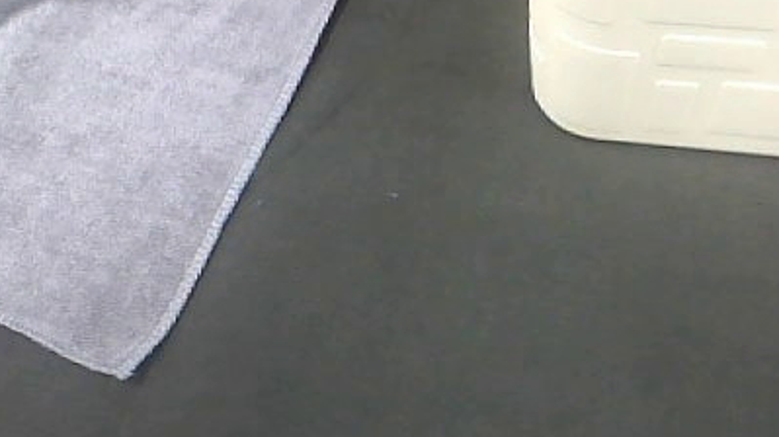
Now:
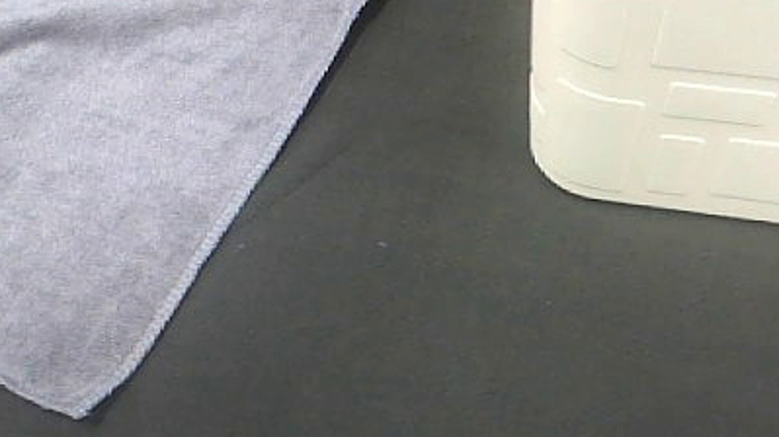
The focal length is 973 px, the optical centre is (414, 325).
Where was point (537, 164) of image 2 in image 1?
[539, 106]
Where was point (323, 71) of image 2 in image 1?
[326, 16]
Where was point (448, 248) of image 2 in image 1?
[455, 195]
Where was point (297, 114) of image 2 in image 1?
[304, 63]
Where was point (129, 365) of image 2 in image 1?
[165, 324]
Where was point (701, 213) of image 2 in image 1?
[698, 148]
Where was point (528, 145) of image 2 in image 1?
[529, 87]
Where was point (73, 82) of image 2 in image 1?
[85, 40]
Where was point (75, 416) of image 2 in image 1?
[120, 377]
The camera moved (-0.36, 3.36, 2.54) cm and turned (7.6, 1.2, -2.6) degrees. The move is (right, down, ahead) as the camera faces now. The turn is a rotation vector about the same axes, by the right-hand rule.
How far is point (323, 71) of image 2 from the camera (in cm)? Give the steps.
In image 1: (326, 16)
Lens distortion: small
With the camera's turn undone = (326, 16) rotated by (-7.6, -1.2, 2.6) degrees = (319, 149)
Disparity in y = 149 - 71 = 78 px
Pixels from centre = 149 - 325 = -176 px
Depth = (focal length * move down - pixels from centre * move ahead) / disparity = (973 * 3.36 - (-176) * 2.54) / 78 = (3269.28 - (-447.04)) / 78 = 3716.32 / 78 = 47.6 cm
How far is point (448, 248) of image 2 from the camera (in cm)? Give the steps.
In image 1: (455, 195)
Lens distortion: small
With the camera's turn undone = (455, 195) rotated by (-7.6, -1.2, 2.6) degrees = (437, 326)
Disparity in y = 326 - 248 = 78 px
Pixels from centre = 326 - 325 = 1 px
Depth = (focal length * move down - pixels from centre * move ahead) / disparity = (973 * 3.36 - 1 * 2.54) / 78 = (3269.28 - 2.54) / 78 = 3266.74 / 78 = 41.9 cm
